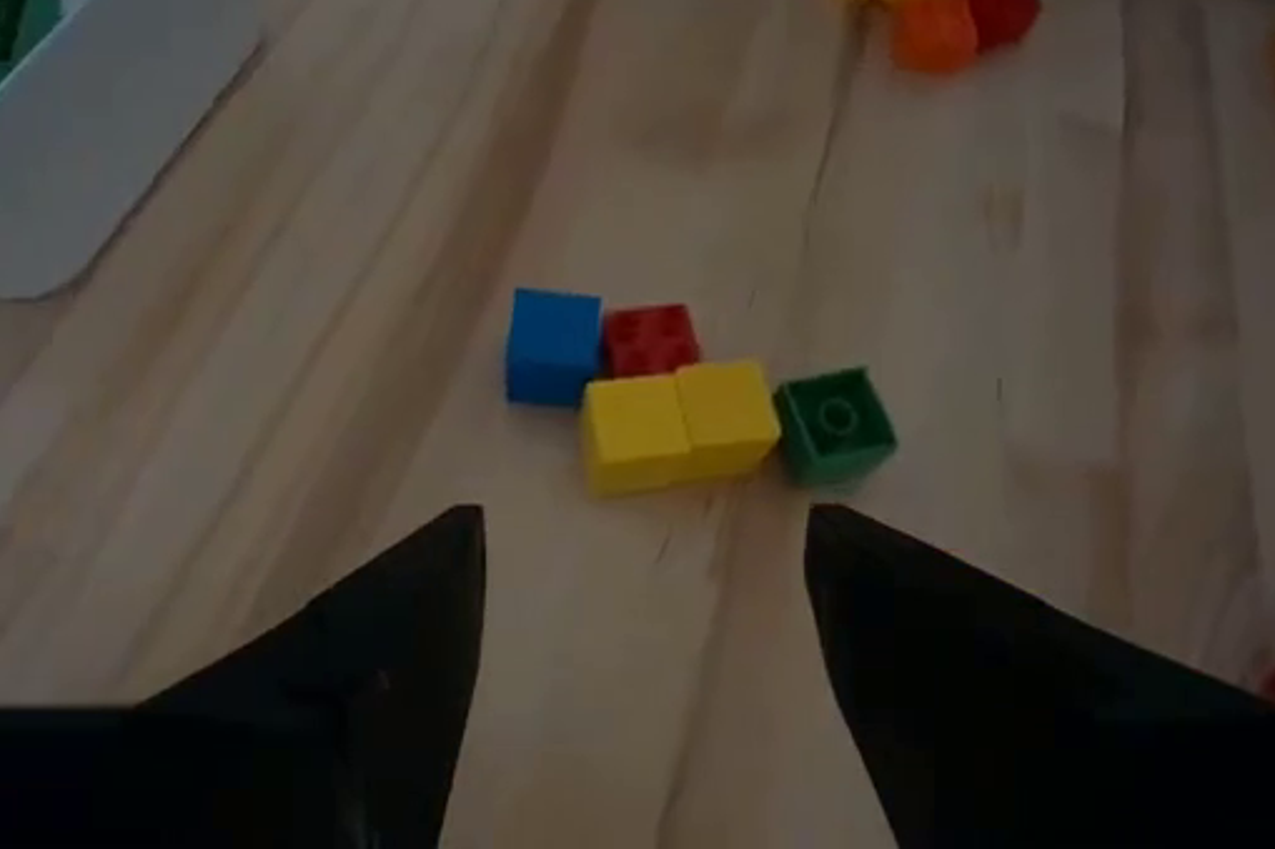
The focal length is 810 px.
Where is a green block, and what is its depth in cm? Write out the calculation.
Pixel: (837, 444)
Opposite edges: (783, 439), (888, 416)
Size in the image = √((888 - 783)² + (439 - 416)²) = 107 px
Real size ≈ 3.7 cm
Distance = focal length · real size / size in the image = 810 · 3.7 / 107 = 28.0 cm
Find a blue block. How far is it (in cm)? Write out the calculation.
Pixel: (554, 336)
Opposite edges: (548, 405), (557, 295)
Size in the image = √((557 - 548)² + (405 - 295)²) = 110 px
Real size ≈ 3.9 cm
Distance = focal length · real size / size in the image = 810 · 3.9 / 110 = 28.7 cm
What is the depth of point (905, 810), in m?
0.08
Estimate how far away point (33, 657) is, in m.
0.24
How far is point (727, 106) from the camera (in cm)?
37.8
